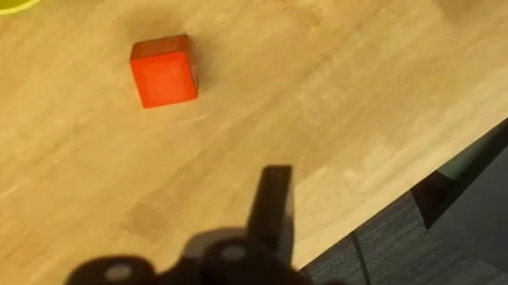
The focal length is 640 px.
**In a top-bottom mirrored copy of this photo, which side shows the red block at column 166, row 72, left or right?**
left

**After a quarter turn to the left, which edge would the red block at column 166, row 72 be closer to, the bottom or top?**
bottom

